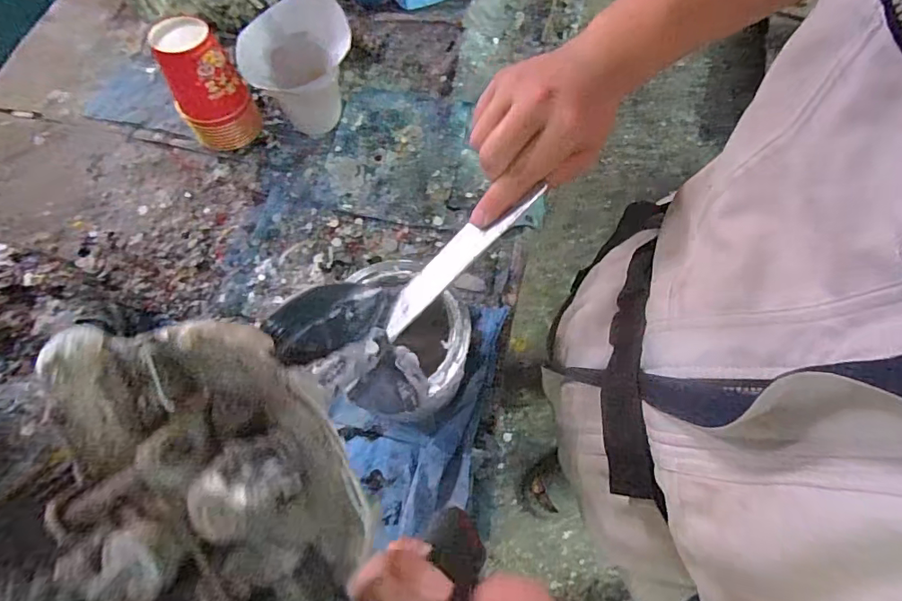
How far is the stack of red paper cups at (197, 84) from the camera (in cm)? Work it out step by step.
Opposite edges: (164, 19), (242, 149)
Actual size: about 15.9 cm
Apparent size = sqrt((242 - 164)^2 + (149 - 19)^2) = 152 px
Focal length: about 510 px
Depth = focal length * actual size / apparent size = 510 * 15.9 / 152 = 53.3 cm
